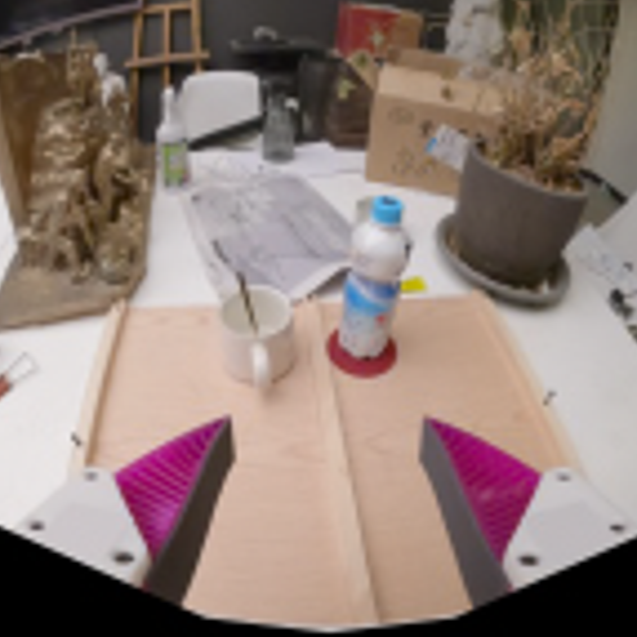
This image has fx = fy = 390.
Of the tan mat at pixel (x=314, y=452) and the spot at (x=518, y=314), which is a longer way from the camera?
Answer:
The spot at (x=518, y=314)
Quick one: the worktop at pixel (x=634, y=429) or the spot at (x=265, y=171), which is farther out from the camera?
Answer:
The spot at (x=265, y=171)
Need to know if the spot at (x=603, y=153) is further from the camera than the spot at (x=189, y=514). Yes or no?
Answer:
Yes
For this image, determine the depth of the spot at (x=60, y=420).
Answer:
38.1 cm
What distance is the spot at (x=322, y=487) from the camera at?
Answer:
36.7 cm
